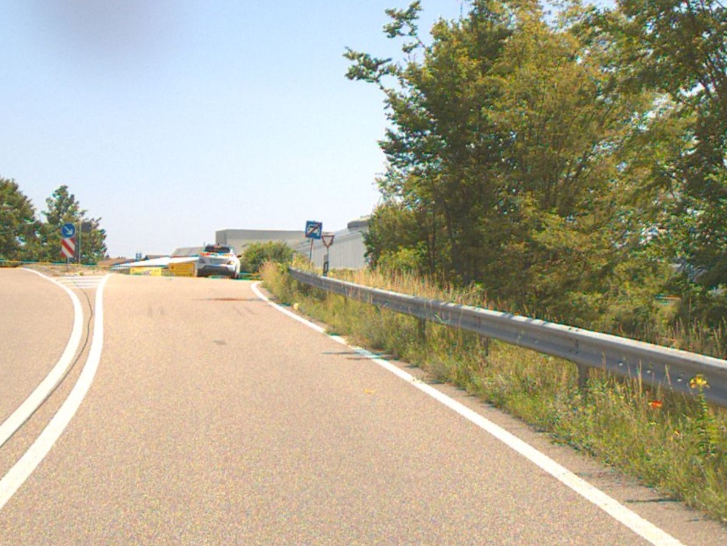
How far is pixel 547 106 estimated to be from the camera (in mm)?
32958

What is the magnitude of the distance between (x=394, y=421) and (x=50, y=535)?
5.10 metres

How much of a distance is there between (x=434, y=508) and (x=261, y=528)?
1084 mm

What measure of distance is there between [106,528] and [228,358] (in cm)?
1121

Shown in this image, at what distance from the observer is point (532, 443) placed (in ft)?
35.1

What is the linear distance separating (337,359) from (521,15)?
17352 mm

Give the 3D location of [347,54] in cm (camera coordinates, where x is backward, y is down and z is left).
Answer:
(-3654, -558, 41)

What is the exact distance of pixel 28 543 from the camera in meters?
7.19

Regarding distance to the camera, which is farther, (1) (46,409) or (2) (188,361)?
(2) (188,361)

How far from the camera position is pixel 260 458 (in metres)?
10.0

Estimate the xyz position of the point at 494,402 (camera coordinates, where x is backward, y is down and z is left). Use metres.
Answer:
(-13.47, 1.21, -1.28)

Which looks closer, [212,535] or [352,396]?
[212,535]

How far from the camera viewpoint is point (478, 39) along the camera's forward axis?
115 feet

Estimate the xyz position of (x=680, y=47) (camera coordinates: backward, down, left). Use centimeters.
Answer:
(-2069, -324, -481)

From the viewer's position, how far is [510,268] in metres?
35.6

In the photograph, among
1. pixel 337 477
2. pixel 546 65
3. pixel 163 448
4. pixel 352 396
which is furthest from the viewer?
pixel 546 65

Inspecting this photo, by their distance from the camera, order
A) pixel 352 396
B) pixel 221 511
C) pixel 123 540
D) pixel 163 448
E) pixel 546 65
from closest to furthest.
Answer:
pixel 123 540, pixel 221 511, pixel 163 448, pixel 352 396, pixel 546 65

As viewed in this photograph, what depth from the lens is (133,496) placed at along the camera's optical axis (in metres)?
8.49

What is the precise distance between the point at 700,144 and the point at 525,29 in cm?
1305

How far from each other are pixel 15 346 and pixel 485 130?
18.8m

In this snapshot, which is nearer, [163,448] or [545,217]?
[163,448]

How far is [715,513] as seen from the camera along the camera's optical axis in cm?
789

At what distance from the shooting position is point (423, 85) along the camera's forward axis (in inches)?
1385
